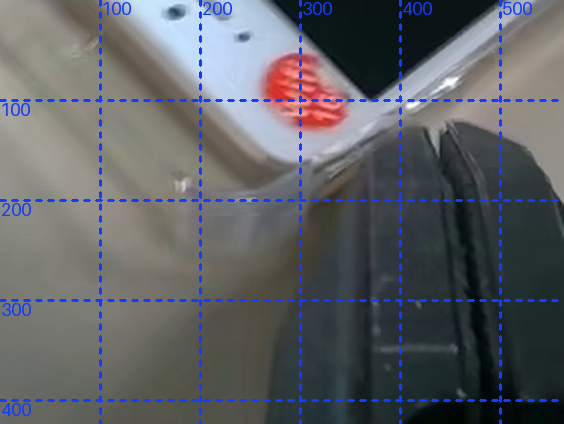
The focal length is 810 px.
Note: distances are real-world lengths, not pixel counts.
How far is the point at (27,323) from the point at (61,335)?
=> 4mm.
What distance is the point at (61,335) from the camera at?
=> 89mm.
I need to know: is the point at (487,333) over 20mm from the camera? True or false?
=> True.
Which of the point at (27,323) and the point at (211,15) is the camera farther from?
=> The point at (211,15).
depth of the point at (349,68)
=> 111mm.
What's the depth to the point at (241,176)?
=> 105mm.
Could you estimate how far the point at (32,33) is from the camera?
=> 109mm.
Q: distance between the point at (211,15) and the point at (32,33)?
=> 24mm.
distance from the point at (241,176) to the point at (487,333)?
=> 50mm.
